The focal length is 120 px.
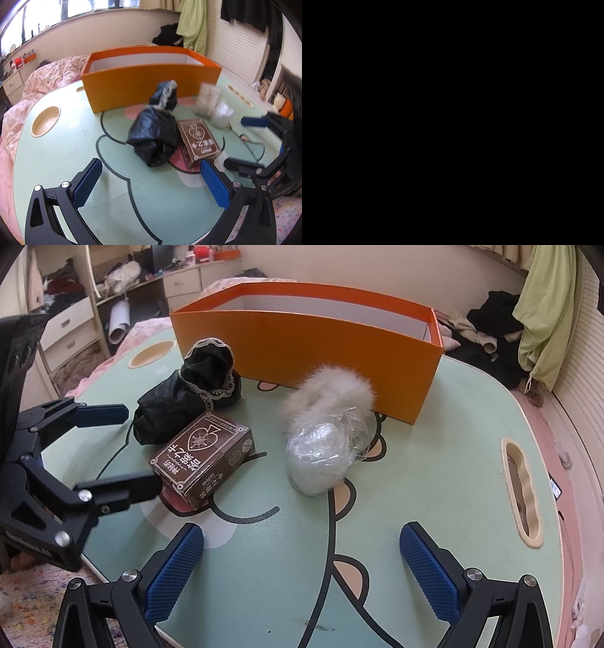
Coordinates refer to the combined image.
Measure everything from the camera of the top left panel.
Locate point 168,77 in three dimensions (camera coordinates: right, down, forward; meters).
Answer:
(0.027, -0.070, 0.156)

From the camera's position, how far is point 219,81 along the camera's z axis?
281 millimetres

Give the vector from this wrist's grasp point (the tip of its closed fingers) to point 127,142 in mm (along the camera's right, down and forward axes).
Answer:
(-21, -19, -22)

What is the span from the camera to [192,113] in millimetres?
178

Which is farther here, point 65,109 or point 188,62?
point 188,62

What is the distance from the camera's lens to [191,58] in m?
0.246

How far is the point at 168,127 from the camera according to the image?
107mm

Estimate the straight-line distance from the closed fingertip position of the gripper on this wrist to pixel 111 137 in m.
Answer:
0.054

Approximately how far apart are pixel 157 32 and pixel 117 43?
20.41 inches

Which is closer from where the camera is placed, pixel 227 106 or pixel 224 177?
pixel 224 177

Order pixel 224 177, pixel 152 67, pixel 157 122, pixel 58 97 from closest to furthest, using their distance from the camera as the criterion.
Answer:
1. pixel 224 177
2. pixel 157 122
3. pixel 152 67
4. pixel 58 97

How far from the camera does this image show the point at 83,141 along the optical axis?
0.439 feet

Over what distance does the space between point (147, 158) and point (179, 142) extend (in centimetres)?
4.6

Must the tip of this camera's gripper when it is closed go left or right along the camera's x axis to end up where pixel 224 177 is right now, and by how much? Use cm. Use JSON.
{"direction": "right", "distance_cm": 5.9}

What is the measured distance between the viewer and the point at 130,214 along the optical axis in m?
0.084

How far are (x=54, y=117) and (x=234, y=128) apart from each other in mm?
324

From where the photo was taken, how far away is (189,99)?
202 millimetres

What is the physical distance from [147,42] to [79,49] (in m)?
0.819

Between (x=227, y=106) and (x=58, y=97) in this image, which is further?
(x=58, y=97)

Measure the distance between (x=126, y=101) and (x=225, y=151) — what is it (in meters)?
0.161

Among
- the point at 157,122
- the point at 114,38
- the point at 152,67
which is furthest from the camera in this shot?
the point at 114,38

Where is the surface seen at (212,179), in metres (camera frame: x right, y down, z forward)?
(0.053, 0.045, 0.081)

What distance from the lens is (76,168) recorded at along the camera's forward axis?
109 mm

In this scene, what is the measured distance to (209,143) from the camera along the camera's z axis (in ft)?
0.380

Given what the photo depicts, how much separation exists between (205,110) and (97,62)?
0.761ft

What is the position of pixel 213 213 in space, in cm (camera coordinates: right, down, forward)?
(6.6, 9.1, 8.1)

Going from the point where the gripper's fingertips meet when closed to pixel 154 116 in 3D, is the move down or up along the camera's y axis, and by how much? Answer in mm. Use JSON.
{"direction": "up", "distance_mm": 44}
